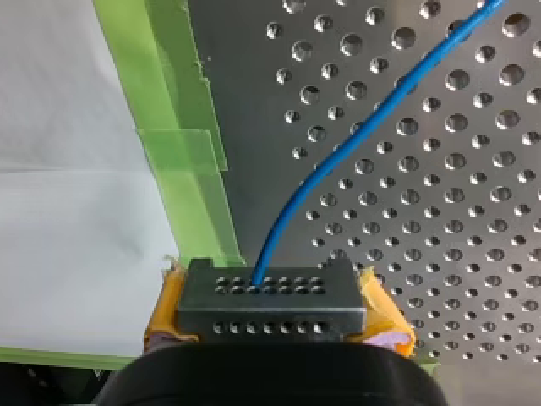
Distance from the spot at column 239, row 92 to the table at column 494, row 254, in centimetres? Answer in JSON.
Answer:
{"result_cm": 15.8}
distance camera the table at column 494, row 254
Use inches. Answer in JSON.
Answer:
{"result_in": 10.7}
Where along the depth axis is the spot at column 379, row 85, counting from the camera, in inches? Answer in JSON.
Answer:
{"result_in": 8.6}
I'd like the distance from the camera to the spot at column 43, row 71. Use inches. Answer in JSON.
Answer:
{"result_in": 10.0}
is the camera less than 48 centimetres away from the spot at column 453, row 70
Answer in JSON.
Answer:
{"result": true}
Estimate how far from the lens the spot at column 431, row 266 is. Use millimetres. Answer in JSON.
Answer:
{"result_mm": 286}
